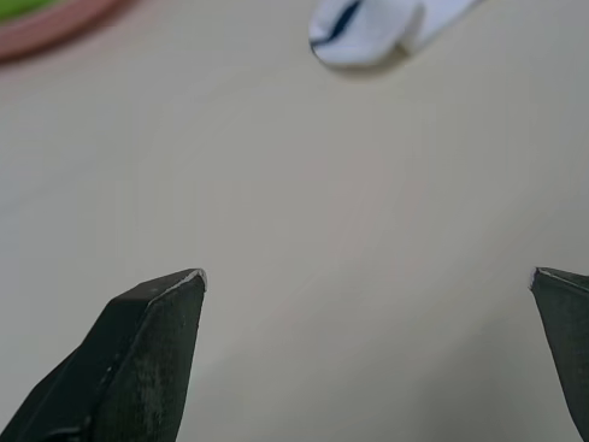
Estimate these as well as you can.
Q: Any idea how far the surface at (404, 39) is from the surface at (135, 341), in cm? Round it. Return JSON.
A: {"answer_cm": 25}
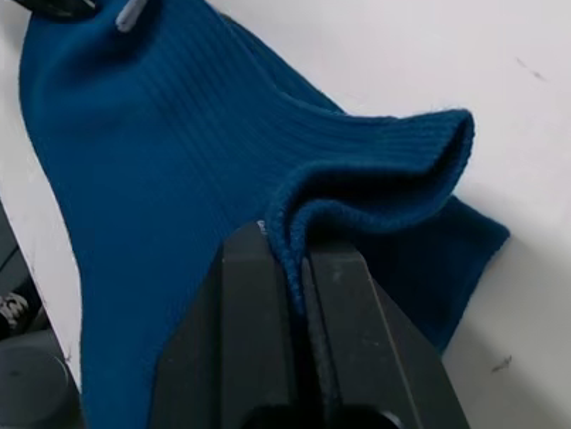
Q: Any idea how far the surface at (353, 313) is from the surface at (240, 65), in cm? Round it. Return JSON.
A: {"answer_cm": 12}
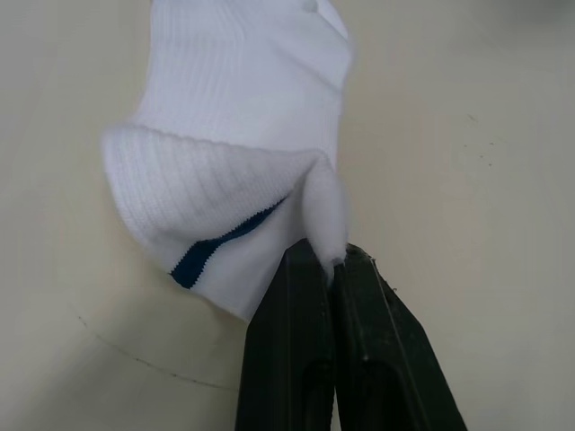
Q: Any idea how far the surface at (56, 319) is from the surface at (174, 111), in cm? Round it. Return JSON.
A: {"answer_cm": 7}
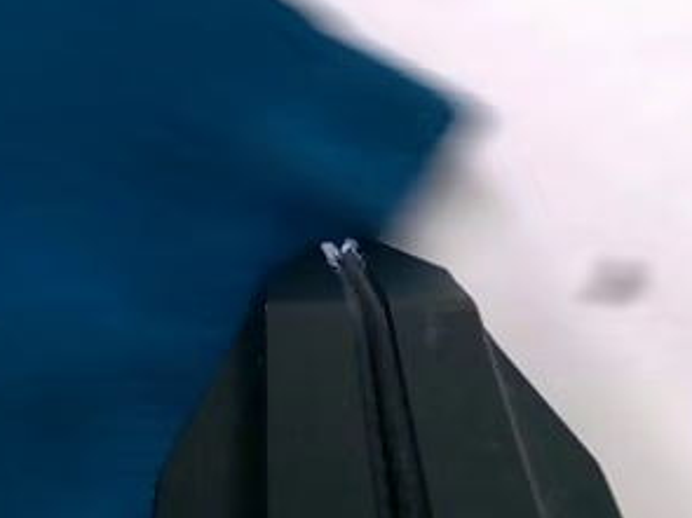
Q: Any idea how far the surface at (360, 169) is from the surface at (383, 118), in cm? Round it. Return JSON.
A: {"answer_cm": 1}
